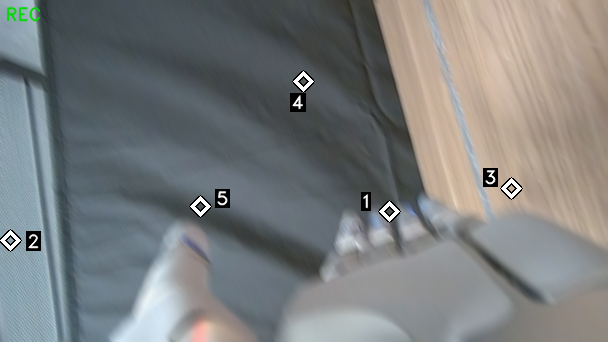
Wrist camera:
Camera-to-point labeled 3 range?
8.3 in
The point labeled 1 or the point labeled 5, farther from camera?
The point labeled 5
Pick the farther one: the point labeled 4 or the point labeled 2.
The point labeled 2
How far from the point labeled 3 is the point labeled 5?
23.8 in
